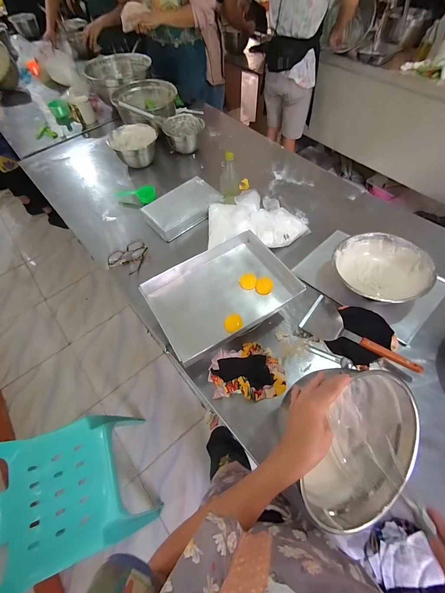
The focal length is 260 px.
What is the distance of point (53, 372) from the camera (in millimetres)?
1445

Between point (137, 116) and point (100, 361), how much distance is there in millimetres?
1224

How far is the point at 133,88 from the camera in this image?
45.05 inches

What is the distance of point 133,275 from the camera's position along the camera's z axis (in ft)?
2.626

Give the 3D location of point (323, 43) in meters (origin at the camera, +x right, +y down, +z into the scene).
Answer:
(0.635, -1.593, 1.622)

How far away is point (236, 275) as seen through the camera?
2.242 feet

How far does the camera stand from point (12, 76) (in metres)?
1.466

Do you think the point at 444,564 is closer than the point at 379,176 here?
Yes

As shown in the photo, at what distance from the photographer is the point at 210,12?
1.258 meters

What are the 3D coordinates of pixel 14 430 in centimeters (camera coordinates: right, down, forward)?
(-104.8, 67.4, 129.8)

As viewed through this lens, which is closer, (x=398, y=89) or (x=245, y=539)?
(x=245, y=539)

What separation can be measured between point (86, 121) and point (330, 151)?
203.6cm

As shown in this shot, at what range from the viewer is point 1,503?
797mm

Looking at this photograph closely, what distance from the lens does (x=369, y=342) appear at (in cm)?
61.0

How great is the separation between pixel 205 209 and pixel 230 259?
0.274 m

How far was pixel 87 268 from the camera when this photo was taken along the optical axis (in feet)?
6.240

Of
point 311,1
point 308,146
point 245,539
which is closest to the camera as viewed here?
point 245,539

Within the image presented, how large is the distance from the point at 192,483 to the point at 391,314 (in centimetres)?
103.6

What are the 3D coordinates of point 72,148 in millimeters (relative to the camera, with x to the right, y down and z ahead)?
(-688, -676, 1179)

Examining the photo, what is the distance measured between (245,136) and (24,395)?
1.703 meters

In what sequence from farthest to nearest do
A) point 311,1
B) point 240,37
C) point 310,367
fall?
point 240,37
point 311,1
point 310,367

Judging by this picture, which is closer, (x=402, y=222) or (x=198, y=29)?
(x=402, y=222)

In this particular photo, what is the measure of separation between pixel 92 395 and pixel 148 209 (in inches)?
40.40
